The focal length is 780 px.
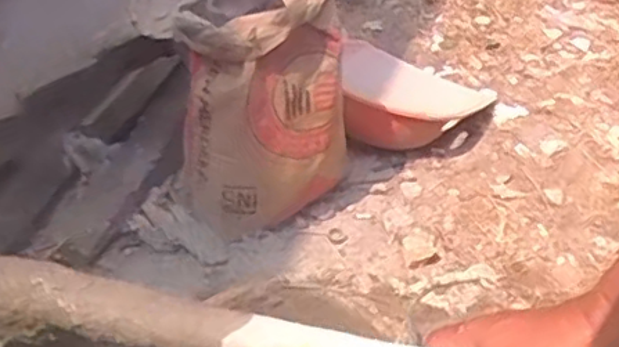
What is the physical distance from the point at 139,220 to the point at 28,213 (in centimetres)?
20.3

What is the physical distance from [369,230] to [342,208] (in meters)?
0.08

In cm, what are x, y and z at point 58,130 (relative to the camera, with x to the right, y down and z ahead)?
(-45.8, -7.9, 144.4)

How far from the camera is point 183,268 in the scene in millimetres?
1388

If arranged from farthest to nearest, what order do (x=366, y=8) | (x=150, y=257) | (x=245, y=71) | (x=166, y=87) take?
(x=366, y=8) → (x=166, y=87) → (x=150, y=257) → (x=245, y=71)

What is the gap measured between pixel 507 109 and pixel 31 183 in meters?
1.04

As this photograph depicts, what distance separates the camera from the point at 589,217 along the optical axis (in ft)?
4.94

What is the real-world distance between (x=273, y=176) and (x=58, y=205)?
419 millimetres

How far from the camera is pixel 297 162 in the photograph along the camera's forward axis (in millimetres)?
1370

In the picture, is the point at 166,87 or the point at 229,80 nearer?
the point at 229,80

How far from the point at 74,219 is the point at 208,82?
36.9 centimetres

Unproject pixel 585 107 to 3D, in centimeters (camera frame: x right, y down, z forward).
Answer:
(63.9, -15.4, 180.1)

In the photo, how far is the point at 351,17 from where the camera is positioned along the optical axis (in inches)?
83.46

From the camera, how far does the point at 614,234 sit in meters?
1.47

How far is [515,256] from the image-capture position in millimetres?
1425

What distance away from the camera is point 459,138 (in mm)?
1679

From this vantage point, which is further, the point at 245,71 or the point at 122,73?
the point at 122,73

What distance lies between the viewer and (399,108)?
5.324 ft

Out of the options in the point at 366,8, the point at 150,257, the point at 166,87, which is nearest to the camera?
the point at 150,257

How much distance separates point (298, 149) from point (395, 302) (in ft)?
1.02

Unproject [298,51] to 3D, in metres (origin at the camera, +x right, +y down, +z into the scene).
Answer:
(-0.018, -0.197, 1.263)

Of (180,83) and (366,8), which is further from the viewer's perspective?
(366,8)

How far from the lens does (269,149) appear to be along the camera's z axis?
52.46 inches
